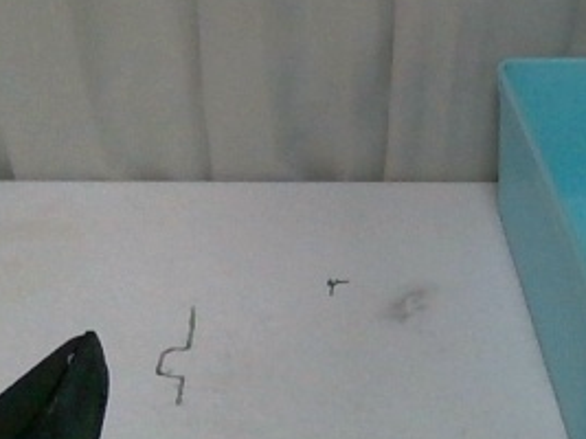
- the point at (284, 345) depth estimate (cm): 47.8
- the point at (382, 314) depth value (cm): 49.3
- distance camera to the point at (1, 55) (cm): 54.2
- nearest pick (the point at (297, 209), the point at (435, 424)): point at (435, 424)
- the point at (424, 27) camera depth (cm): 51.7
